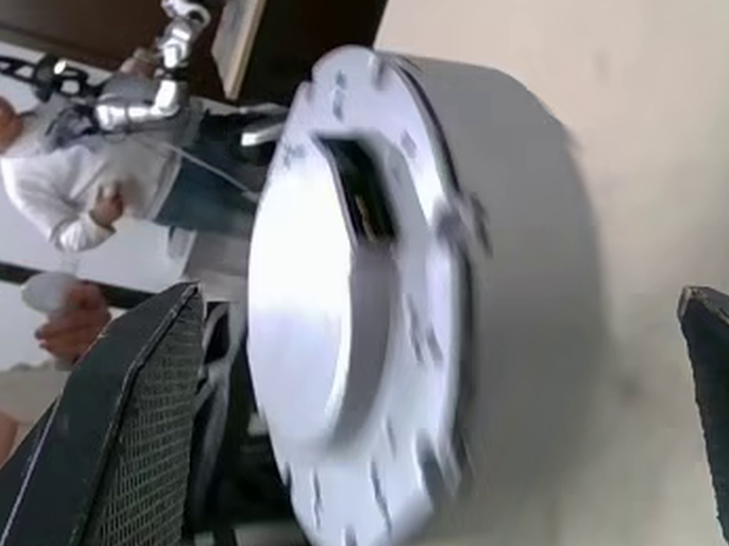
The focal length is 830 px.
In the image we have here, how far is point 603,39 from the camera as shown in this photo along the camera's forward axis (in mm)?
326

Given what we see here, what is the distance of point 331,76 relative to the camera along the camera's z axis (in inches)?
5.52

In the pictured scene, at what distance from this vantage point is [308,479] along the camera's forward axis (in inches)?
5.48

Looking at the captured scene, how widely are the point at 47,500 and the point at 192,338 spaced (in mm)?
32

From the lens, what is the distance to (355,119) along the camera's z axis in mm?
131

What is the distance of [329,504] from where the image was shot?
13.2 centimetres

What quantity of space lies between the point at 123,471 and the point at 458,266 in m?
0.046

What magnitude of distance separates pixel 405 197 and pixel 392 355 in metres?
0.022

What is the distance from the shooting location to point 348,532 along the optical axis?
0.125 meters

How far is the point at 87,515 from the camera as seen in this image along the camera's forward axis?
0.225 ft

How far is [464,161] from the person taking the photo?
10.7 centimetres

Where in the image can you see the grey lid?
[336,317]

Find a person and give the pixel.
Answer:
[64, 182]

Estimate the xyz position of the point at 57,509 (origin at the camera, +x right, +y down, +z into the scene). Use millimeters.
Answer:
(-25, 19, 68)

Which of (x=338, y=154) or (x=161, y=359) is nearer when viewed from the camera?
(x=161, y=359)

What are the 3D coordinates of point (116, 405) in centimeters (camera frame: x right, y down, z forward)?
(-2.3, 1.2, 7.7)

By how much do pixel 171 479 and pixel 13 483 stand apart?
0.84 inches
